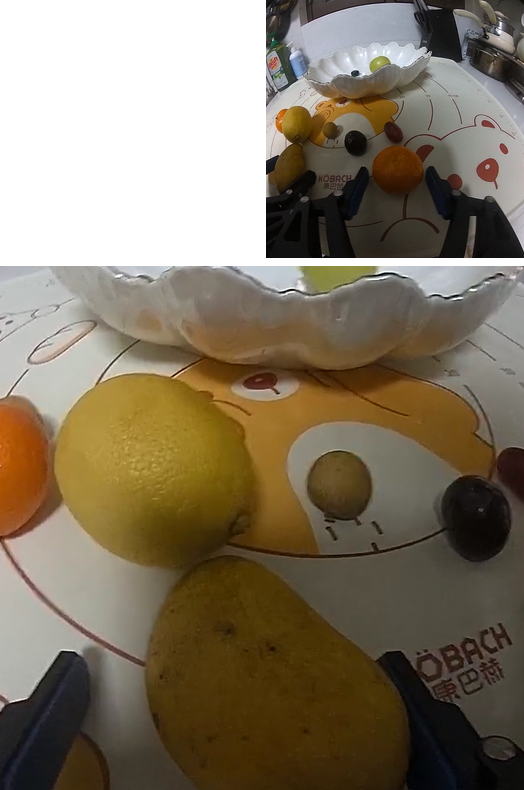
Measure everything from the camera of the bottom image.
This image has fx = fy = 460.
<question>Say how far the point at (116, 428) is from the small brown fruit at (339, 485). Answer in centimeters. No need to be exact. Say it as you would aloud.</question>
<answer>Seven centimetres.</answer>
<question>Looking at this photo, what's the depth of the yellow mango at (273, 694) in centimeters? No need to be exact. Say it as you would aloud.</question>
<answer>Eight centimetres.</answer>
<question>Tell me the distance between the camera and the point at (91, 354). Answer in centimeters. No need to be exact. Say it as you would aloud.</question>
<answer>Twenty-three centimetres.</answer>
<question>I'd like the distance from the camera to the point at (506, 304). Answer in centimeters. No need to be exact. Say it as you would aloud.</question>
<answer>Thirty-three centimetres.</answer>
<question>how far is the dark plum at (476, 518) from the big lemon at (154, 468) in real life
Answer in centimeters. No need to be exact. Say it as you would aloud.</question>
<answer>Ten centimetres.</answer>
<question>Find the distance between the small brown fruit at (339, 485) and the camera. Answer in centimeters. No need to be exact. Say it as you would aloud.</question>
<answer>Fifteen centimetres.</answer>
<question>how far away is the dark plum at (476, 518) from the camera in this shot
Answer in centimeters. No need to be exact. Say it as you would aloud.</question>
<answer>Fourteen centimetres.</answer>
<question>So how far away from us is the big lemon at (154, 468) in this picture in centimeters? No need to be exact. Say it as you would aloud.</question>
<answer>Eleven centimetres.</answer>
